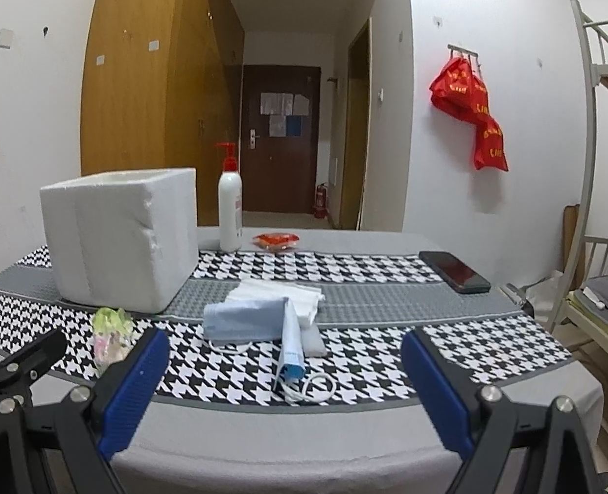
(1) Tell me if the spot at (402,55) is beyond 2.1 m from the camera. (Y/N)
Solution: N
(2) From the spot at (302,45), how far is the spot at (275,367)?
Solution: Just about 4.18 m.
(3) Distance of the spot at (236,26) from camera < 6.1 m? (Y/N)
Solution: Y
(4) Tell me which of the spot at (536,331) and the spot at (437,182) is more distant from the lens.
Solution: It would be the spot at (437,182).
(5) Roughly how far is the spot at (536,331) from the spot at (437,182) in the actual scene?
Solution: Roughly 1.25 m in a straight line.
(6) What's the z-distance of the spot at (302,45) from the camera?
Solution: That's 3.37 m.
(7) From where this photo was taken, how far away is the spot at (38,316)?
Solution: Roughly 0.27 m from the viewpoint.
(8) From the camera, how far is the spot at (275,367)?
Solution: That's 0.26 m.
